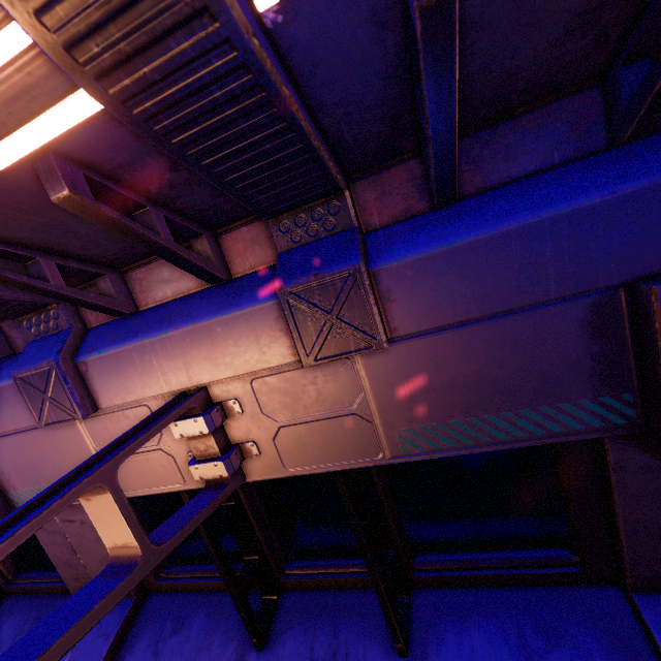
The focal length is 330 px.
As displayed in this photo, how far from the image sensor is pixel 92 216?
1139 millimetres

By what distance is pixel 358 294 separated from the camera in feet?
4.56

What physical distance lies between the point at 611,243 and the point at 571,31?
696mm

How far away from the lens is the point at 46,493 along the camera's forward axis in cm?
115

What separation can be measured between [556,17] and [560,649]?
3195 mm

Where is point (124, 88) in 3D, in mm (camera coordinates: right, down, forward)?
(-477, -561, 766)

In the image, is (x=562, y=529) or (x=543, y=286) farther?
(x=562, y=529)

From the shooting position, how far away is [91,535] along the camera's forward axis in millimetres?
3154

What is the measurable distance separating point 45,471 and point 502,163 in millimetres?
3386

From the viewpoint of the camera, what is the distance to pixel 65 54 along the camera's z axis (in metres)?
0.69

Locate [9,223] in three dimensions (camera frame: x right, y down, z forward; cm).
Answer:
(-125, -42, 129)

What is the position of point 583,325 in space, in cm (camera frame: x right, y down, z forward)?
(102, -2, 133)

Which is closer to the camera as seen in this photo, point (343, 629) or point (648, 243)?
point (648, 243)

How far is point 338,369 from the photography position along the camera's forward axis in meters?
1.63

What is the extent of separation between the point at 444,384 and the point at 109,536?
4.97 ft

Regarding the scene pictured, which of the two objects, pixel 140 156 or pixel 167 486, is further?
pixel 167 486

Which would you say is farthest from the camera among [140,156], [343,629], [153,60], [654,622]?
[343,629]

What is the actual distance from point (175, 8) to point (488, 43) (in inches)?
34.0

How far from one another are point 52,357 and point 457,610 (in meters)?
3.19

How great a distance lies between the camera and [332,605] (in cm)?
271

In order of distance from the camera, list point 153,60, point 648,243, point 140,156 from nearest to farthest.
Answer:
point 153,60, point 140,156, point 648,243

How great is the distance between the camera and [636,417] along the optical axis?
139 cm

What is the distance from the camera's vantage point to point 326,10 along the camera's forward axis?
2.58 ft
